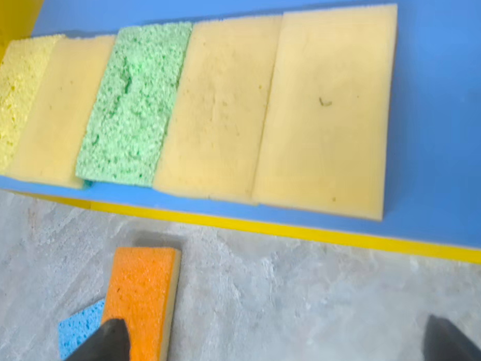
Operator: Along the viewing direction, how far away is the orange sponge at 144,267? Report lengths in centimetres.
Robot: approximately 36.3 cm
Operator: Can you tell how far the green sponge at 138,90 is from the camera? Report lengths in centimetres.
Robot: approximately 25.2 cm
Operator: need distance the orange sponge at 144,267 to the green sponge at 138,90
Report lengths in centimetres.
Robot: approximately 19.6 cm
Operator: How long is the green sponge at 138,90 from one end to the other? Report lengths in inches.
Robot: approximately 4.5 in
